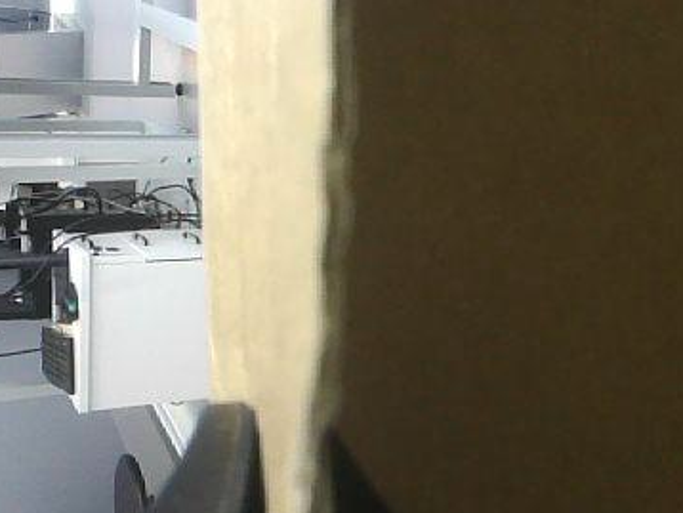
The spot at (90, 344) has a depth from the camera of 2.50 meters.
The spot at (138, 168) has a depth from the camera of 3.06 meters.
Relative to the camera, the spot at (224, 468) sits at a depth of 0.10 meters.
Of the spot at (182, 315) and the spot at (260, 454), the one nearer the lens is the spot at (260, 454).
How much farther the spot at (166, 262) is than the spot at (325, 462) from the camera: 2.44 meters.
